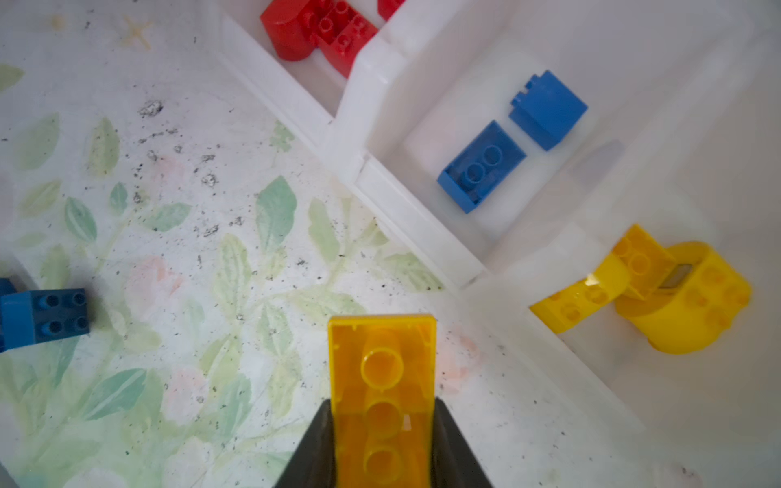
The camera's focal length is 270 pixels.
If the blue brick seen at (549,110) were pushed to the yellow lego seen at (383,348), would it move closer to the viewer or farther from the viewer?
closer
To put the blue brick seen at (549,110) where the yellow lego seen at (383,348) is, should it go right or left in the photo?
left
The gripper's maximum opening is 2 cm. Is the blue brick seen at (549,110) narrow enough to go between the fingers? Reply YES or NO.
NO
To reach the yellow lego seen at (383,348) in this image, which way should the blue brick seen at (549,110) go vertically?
down
